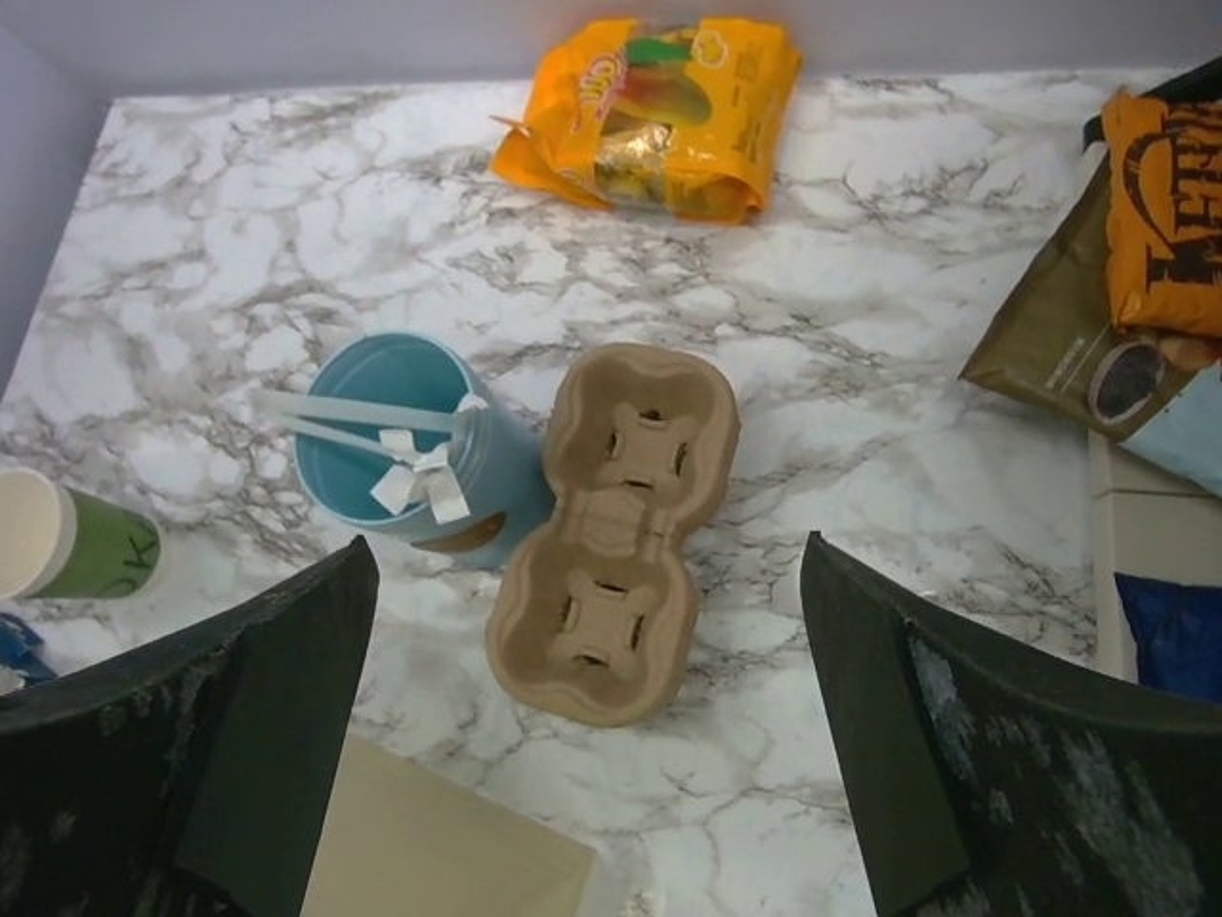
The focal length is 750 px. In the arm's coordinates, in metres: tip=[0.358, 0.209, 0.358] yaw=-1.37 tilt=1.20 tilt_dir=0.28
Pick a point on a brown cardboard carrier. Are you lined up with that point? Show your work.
Brown cardboard carrier: at (596, 610)
Spot straight below the gripper: (728, 659)
Gap right in the picture ≈ -0.073 m
Gap up in the picture ≈ 0.028 m
Picture right, in the arm's axes = (cos(yaw), sin(yaw)) = (cos(-1.37), sin(-1.37)) = (0.199, -0.980)
Picture up, in the arm's axes = (-sin(yaw), cos(yaw)) = (0.980, 0.199)
Move = gap right × picture right + gap up × picture up = -0.073 × (0.199, -0.980) + 0.028 × (0.980, 0.199) = (0.013, 0.077) m
Goal = tip + move = (0.358, 0.209) + (0.013, 0.077) = (0.371, 0.286) m
Length of the move = √(0.013² + 0.077²) = 0.078 m
Lined up (within 0.02 m)? 0.078 ≥ 0.02, so no
